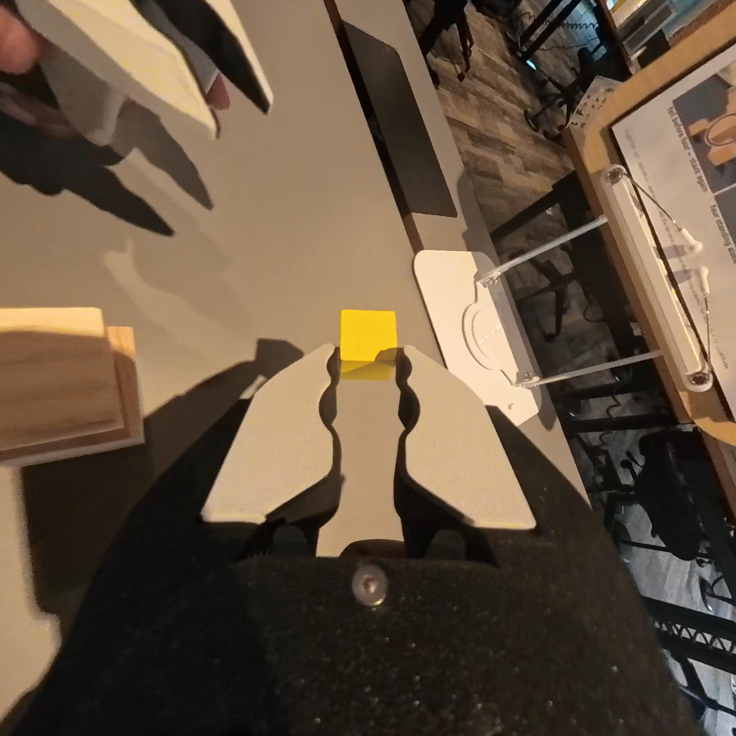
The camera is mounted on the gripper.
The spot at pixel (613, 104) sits 0.281 metres from the camera.
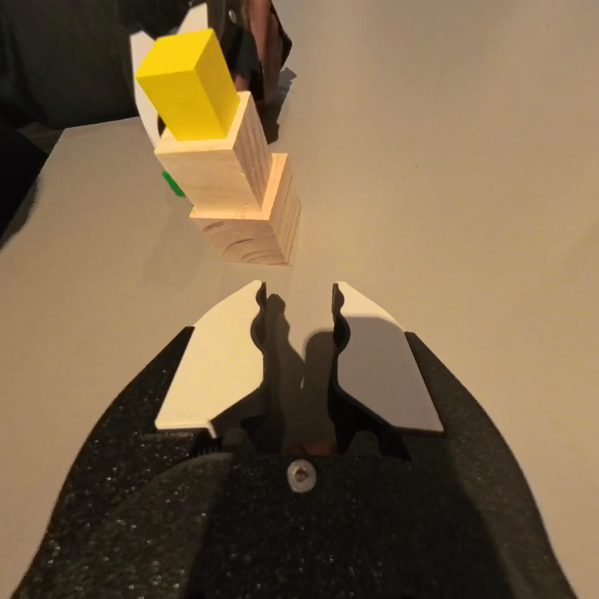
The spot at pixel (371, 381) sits 0.072 metres from the camera.
